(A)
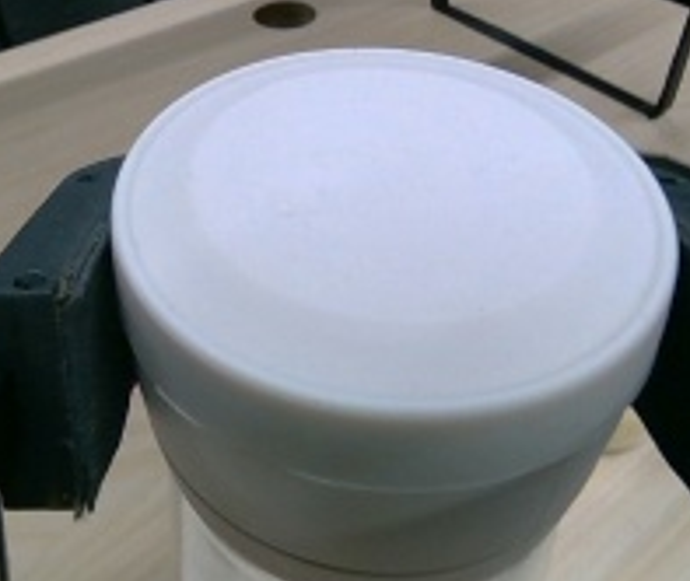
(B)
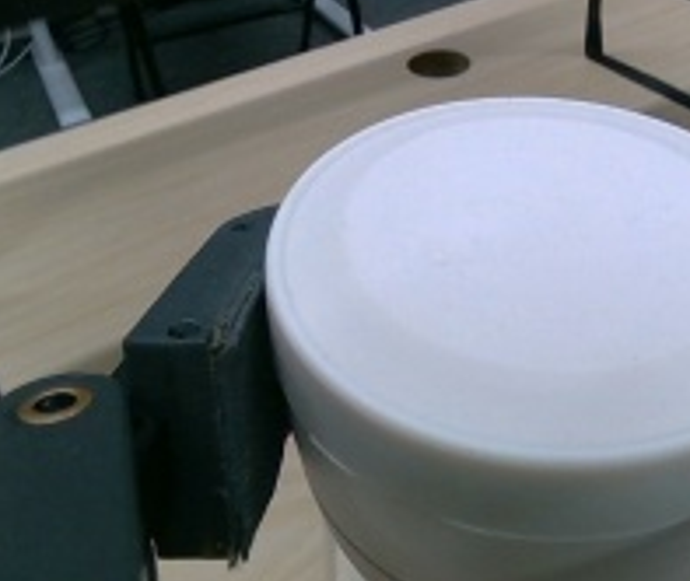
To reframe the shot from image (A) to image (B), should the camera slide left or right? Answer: left
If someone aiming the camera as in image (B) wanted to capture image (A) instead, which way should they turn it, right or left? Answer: right
